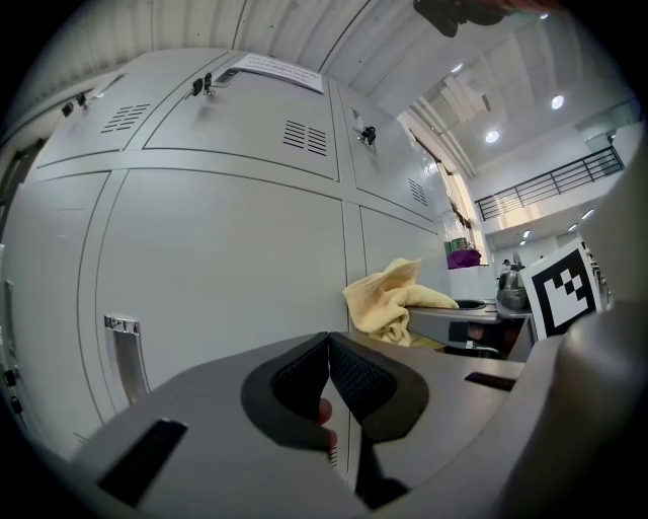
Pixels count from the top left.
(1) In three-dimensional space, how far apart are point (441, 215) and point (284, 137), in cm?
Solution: 64.0 centimeters
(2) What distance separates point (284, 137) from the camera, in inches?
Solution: 6.8 inches
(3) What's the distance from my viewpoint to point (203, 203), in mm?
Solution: 116 millimeters
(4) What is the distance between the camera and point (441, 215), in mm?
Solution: 526 millimeters
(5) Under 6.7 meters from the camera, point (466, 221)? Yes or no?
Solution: Yes
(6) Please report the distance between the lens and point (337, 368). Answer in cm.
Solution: 8.9 centimeters
